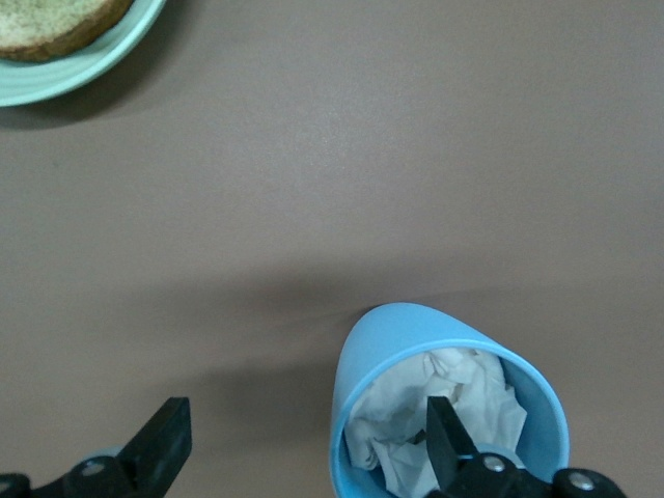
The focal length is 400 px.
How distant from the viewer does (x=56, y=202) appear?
21.6 centimetres

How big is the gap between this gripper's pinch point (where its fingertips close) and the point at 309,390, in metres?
0.071

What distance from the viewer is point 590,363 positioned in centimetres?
23.9

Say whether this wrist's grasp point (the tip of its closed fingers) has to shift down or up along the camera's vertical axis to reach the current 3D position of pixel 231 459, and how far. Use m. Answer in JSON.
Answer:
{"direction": "down", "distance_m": 0.059}

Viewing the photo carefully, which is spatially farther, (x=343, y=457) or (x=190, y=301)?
(x=190, y=301)

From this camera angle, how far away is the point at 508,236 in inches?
9.01

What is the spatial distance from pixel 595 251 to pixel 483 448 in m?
0.149

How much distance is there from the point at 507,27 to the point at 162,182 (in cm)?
20.6

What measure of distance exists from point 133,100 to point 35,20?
5.0cm

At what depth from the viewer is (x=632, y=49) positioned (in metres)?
0.221

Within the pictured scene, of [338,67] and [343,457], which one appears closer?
[343,457]

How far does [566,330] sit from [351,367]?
6.00 inches

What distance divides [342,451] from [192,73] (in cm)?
19.9

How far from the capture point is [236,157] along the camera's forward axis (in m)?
0.218

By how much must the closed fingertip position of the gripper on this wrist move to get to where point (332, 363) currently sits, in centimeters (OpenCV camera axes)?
(0.9, 0.1, 6.7)

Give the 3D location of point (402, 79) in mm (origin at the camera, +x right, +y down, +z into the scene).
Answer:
(36, -95, 218)

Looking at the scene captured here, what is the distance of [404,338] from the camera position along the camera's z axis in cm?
15.2

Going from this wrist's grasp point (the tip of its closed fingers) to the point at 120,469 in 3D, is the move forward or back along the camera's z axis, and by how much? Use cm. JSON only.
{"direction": "back", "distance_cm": 6.0}

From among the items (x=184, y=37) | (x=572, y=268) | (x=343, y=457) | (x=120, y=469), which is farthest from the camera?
(x=572, y=268)

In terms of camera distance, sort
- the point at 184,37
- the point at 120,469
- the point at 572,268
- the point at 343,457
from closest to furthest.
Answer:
1. the point at 120,469
2. the point at 343,457
3. the point at 184,37
4. the point at 572,268

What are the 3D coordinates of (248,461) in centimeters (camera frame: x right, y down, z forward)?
(-5.1, 12.3, 23.6)

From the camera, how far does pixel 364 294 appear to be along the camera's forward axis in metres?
0.229

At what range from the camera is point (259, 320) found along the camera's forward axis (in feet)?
0.747

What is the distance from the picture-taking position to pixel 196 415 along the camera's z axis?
232mm

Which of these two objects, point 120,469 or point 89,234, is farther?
point 89,234

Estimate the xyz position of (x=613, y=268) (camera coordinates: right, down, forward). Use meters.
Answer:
(0.163, 0.009, 0.233)

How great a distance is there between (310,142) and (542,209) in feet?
0.447
